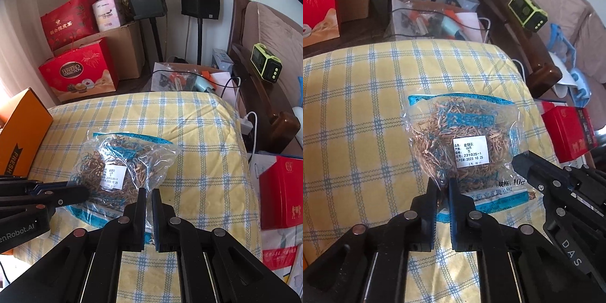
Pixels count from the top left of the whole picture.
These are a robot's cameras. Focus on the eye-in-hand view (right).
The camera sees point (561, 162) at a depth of 29 centimeters.
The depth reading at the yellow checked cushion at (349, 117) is 14 centimeters.
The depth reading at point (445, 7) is 43 centimeters.
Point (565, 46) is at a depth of 57 centimeters.
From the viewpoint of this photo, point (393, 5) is 33 centimeters away.
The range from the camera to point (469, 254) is 15 centimeters.
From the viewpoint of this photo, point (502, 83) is 22 centimeters away.
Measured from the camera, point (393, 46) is 17 centimeters away.
